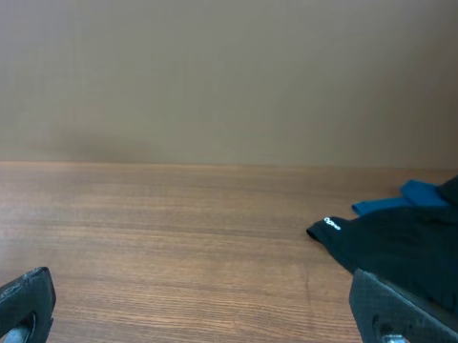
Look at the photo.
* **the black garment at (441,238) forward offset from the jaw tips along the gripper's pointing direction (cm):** 24.3
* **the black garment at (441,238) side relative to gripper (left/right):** right
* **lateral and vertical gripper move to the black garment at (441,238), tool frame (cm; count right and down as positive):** (28.9, 16.6)
